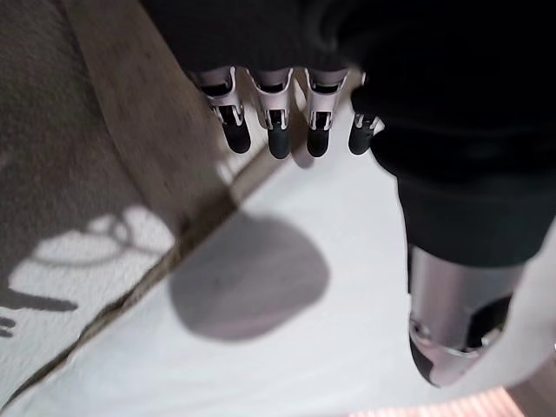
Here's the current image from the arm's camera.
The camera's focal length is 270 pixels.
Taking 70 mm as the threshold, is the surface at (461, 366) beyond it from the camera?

Yes.

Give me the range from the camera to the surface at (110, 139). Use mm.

220 mm.

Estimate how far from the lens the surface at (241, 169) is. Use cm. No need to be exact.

25 cm.

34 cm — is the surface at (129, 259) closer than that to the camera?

Yes.

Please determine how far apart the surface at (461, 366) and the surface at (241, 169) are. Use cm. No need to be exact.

21 cm.

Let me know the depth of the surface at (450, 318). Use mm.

110 mm.

